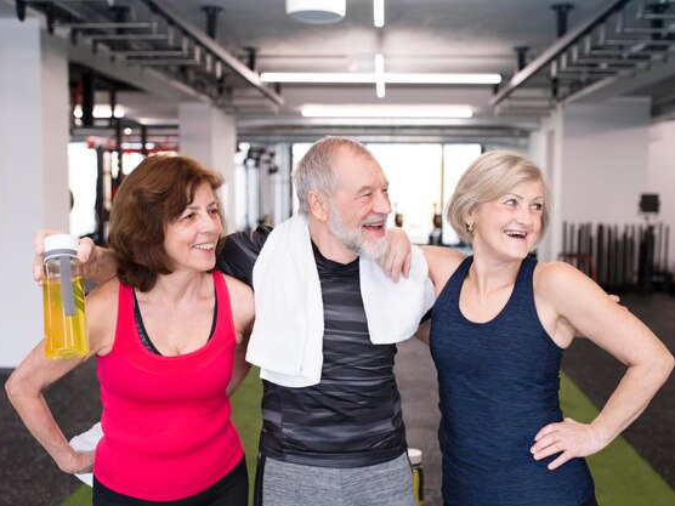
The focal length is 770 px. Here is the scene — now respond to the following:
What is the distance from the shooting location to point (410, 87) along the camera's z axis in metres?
11.2

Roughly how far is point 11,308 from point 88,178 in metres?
14.2

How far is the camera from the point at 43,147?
18.0 feet

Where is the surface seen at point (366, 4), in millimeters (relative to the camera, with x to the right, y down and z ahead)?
(225, -1963, 6102)

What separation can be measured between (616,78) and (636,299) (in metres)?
3.77

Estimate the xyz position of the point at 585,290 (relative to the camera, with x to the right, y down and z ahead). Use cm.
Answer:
(49, 7, 153)

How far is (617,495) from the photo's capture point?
11.5 ft

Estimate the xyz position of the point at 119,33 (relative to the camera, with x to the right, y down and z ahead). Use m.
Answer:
(-1.57, -1.58, 5.61)

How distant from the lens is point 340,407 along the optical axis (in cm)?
163

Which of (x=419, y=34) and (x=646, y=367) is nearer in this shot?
(x=646, y=367)

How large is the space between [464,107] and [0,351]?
7669mm

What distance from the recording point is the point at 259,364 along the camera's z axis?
5.43 feet

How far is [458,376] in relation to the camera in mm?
1633

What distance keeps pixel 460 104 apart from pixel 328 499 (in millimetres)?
10286

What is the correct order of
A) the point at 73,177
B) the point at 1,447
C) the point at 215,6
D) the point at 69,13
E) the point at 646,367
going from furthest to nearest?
the point at 73,177
the point at 215,6
the point at 69,13
the point at 1,447
the point at 646,367

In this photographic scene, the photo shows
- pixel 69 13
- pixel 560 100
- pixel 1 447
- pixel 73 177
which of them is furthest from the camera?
pixel 73 177

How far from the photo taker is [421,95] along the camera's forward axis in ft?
37.0

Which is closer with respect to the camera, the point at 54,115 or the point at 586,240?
the point at 54,115

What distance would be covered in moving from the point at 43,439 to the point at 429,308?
2.99 ft

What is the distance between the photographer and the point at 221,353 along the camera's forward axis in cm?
163

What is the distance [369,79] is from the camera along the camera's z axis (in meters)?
8.48

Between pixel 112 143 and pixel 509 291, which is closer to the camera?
pixel 509 291

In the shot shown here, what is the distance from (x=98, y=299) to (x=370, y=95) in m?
10.1
